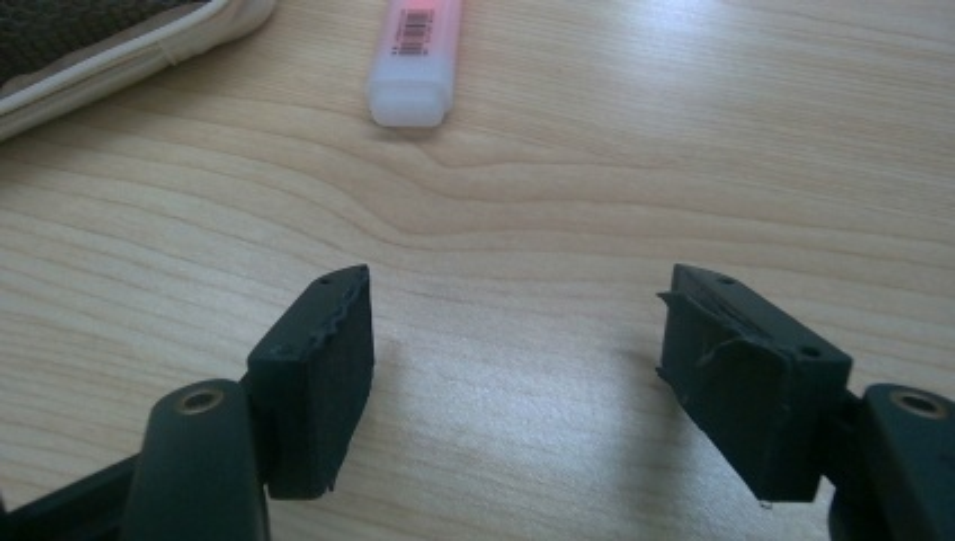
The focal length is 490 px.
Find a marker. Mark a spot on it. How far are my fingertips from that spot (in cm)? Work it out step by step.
Where the fingertips would meet: at (515, 298), depth ≈ 11.2 cm
Marker: at (413, 68), depth ≈ 14.1 cm
Ahead = object depth − fingertip depth = 14.1 − 11.2 = 2.9 cm
Right of the fingertips ≈ -2.7 cm
Down from the fingertips ≈ -6.4 cm
Straight-line distance = √(ahead² + right² + down²) = √(2.9² + (-2.7)² + (-6.4)²) = 7.5 cm
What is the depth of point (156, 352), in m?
0.114
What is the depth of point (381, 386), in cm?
10.9
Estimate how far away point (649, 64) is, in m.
0.163
